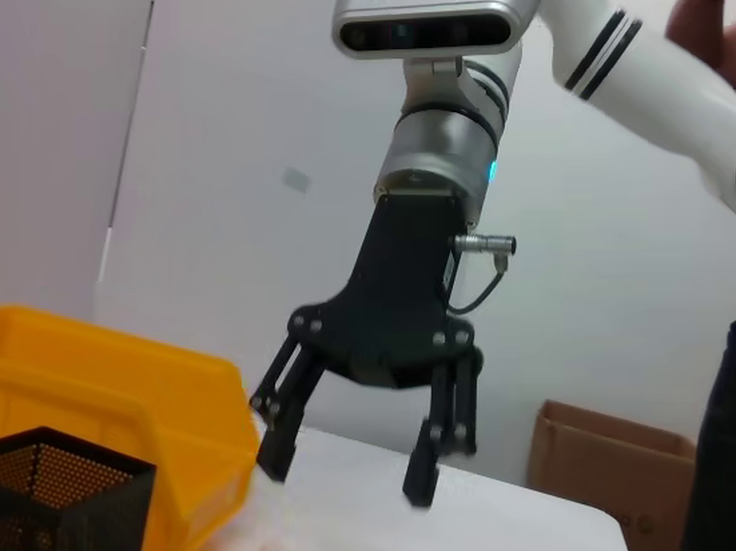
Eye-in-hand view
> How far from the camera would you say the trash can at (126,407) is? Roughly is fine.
0.5 m
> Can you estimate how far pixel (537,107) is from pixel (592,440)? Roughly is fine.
1.1 m
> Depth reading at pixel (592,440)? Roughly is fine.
2.5 m
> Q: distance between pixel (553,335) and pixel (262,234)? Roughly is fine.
1.9 m
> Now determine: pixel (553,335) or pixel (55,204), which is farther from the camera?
Pixel (553,335)
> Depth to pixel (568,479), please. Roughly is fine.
2.5 m
